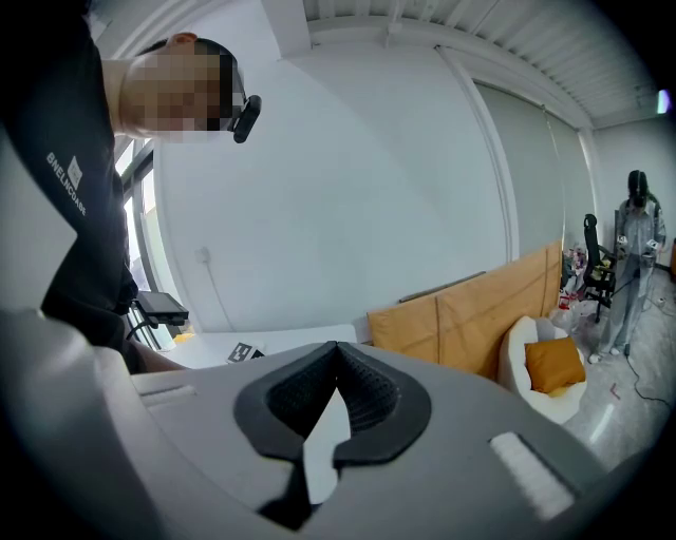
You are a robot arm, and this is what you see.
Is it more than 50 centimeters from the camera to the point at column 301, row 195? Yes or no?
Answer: Yes
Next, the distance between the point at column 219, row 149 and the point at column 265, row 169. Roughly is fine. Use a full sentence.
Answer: The distance separating the point at column 219, row 149 and the point at column 265, row 169 is roughly 36 centimeters.
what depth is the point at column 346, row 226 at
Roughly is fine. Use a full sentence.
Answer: The point at column 346, row 226 appears at a camera distance of 75 centimeters.
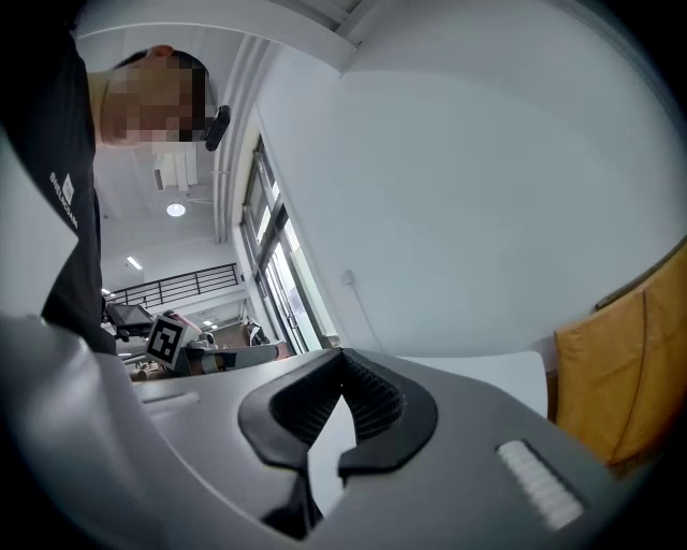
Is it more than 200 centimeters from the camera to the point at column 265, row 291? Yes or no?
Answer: Yes
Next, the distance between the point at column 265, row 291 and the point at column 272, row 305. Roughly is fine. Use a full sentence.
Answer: The distance separating the point at column 265, row 291 and the point at column 272, row 305 is roughly 39 centimeters.
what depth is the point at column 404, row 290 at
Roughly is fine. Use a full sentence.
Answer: The point at column 404, row 290 appears at a camera distance of 74 centimeters.
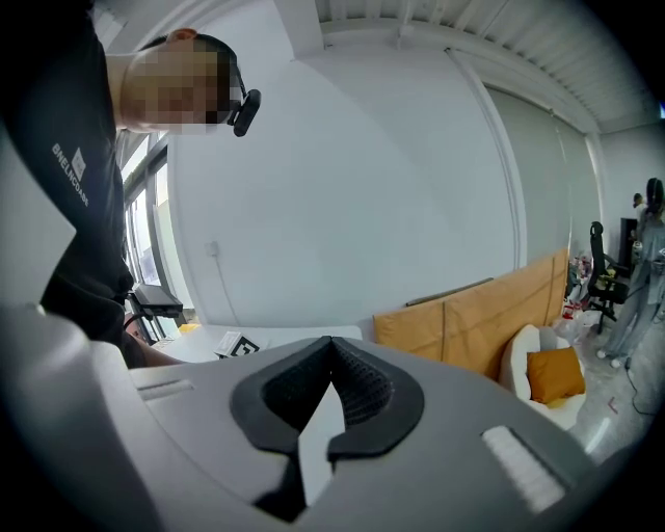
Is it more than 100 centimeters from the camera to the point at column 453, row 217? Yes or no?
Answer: No
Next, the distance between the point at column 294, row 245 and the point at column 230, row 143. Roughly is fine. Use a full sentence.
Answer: The distance separating the point at column 294, row 245 and the point at column 230, row 143 is roughly 73 centimeters.
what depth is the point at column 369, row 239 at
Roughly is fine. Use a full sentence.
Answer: The point at column 369, row 239 appears at a camera distance of 73 centimeters.
